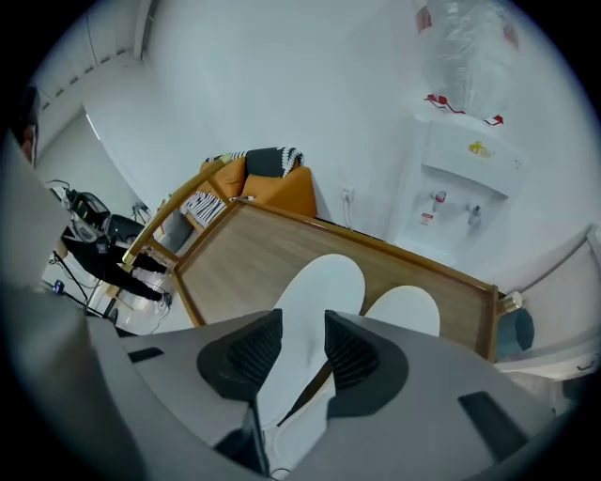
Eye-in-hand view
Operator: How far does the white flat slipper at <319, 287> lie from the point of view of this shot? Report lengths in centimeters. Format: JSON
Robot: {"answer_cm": 18.3}
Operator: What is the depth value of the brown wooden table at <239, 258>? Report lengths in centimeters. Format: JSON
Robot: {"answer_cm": 28.5}
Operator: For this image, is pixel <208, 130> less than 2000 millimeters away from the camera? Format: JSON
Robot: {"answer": true}
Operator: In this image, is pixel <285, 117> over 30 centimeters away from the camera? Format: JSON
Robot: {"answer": true}
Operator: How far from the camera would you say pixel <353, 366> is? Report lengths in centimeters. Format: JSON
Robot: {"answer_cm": 6.4}
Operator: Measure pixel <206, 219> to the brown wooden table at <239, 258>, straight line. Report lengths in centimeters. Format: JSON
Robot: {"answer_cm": 98.7}
